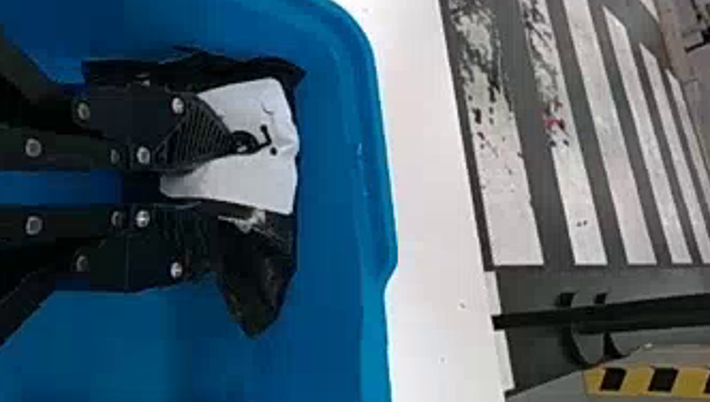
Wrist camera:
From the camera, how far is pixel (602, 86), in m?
3.074 m

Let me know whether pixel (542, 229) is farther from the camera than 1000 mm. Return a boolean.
true

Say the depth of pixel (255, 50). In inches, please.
7.9 in

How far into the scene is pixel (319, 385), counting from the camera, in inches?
7.3 in

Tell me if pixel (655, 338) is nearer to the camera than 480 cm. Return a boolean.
true

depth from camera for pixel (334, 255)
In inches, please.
7.6 in

